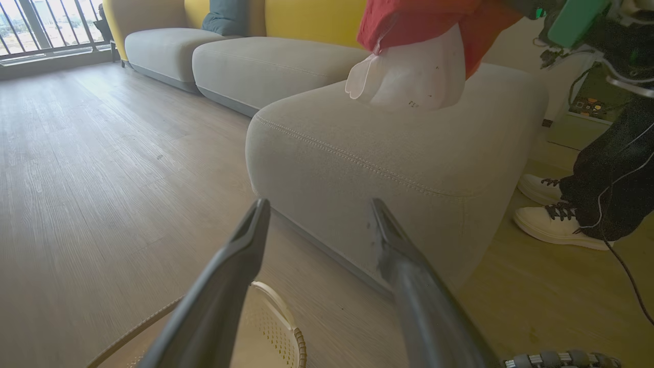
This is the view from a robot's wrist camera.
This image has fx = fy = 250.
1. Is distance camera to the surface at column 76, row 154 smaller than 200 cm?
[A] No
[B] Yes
B
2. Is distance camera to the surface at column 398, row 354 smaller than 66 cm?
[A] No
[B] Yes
B
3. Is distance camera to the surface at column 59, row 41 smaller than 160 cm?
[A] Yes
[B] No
B
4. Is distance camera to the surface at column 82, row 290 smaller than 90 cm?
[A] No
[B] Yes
B
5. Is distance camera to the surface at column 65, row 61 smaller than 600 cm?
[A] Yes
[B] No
A
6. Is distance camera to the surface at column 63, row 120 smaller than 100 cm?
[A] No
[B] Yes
A
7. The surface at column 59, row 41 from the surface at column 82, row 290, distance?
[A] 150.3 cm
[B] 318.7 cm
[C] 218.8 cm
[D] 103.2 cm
B
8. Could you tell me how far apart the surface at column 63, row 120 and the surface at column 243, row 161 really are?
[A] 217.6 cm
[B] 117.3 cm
B
